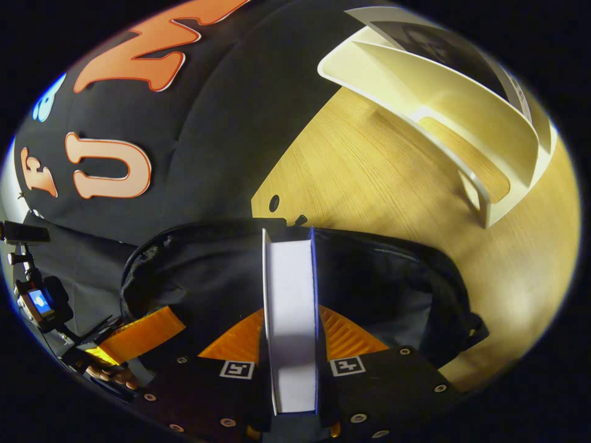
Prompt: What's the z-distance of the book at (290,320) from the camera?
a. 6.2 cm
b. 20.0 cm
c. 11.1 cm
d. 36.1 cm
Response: c. 11.1 cm

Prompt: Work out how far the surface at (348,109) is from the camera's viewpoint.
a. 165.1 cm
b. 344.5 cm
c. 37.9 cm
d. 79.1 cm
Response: c. 37.9 cm

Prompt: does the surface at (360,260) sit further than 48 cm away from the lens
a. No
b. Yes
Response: a. No

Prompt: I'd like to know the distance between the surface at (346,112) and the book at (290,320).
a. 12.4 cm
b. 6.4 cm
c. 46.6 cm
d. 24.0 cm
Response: c. 46.6 cm

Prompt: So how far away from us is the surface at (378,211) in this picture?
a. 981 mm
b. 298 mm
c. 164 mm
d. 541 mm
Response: b. 298 mm

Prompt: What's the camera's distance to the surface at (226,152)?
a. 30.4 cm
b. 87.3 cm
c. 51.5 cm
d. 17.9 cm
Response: c. 51.5 cm

